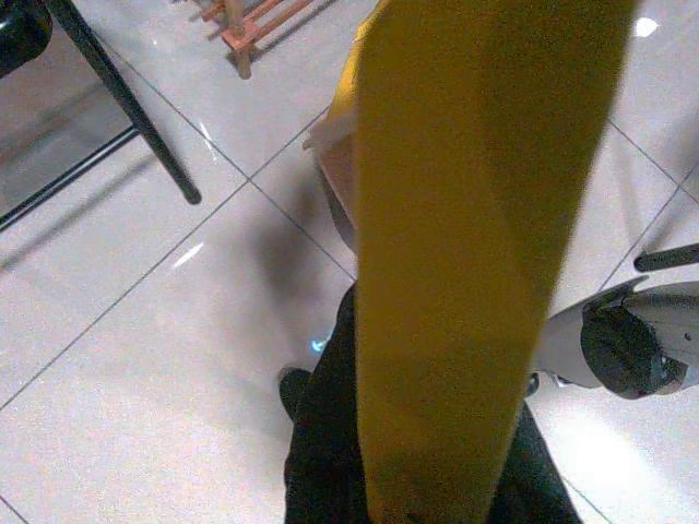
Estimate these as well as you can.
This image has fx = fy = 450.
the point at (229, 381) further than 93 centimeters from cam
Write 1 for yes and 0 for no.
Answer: 0
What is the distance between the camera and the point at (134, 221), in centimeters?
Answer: 66.0 centimeters.
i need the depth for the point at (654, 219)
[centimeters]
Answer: 77.5 centimeters.
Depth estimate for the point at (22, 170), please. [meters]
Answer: 0.649 meters.
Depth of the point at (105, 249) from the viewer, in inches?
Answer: 25.5 inches.
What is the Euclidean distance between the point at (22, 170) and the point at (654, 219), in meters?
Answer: 1.036 meters.
